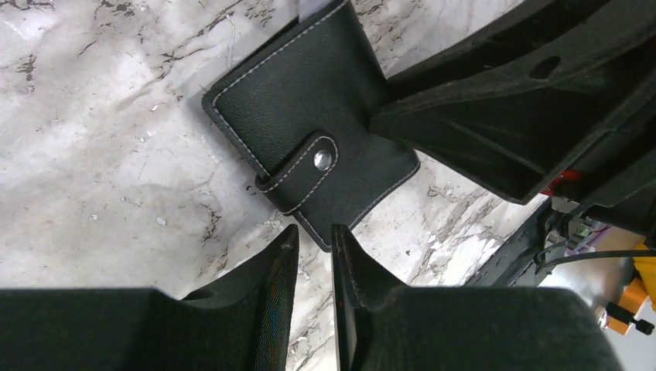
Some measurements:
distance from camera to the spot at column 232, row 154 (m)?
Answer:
Around 0.148 m.
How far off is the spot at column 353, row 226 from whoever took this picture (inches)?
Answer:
Around 7.4 in.
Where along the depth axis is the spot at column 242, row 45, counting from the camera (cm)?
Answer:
Around 13.6 cm.
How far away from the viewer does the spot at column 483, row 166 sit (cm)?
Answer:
Around 15.7 cm.
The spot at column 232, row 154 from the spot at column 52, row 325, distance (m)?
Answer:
Around 0.122 m.
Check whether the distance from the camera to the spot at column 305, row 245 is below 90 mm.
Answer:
Nope.
